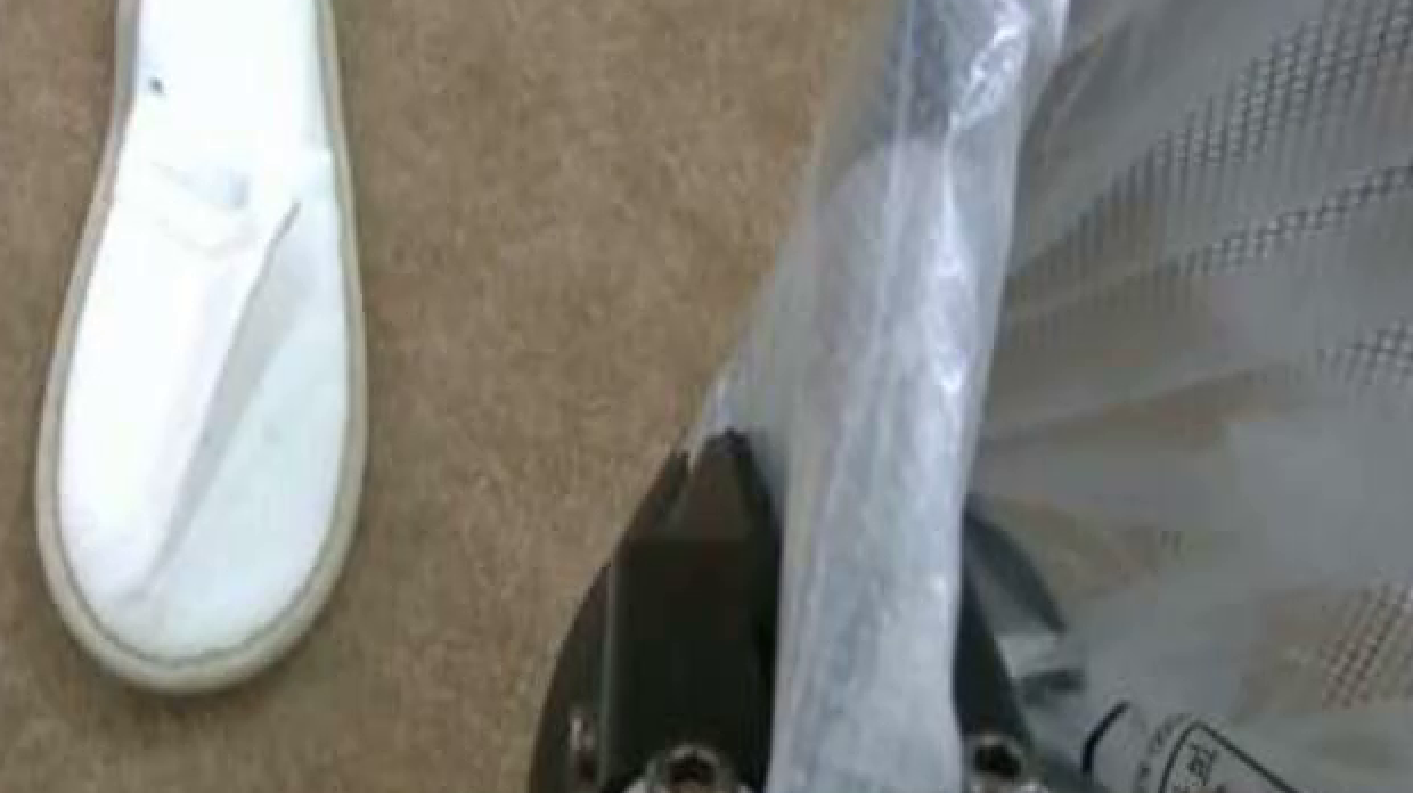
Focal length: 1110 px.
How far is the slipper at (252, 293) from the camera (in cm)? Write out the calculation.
Actual span ≈ 10.3 cm
Opposite edges: (73, 269), (362, 309)
Span in the image = √((362 - 73)² + (309 - 269)²) = 292 px
Distance = focal length · actual span / span in the image = 1110 · 10.3 / 292 = 39.2 cm
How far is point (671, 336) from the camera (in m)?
0.489
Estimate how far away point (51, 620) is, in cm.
37.8
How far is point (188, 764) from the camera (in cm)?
37.8
